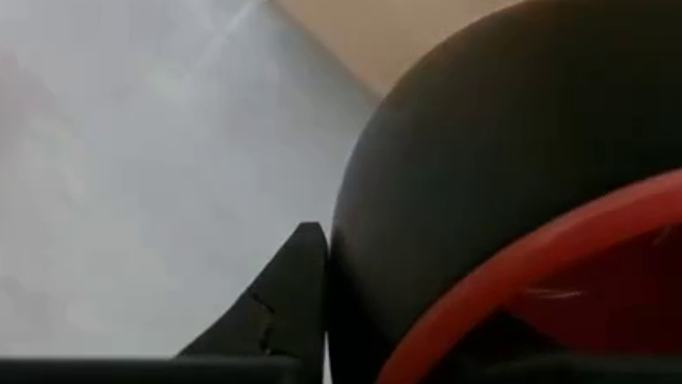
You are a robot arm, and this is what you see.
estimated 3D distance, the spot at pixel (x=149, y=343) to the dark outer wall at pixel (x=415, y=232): 277 mm
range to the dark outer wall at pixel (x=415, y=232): 74 mm
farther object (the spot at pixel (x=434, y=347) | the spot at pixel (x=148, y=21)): the spot at pixel (x=148, y=21)
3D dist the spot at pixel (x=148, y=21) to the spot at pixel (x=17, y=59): 72 mm
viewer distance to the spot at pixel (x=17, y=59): 267 mm
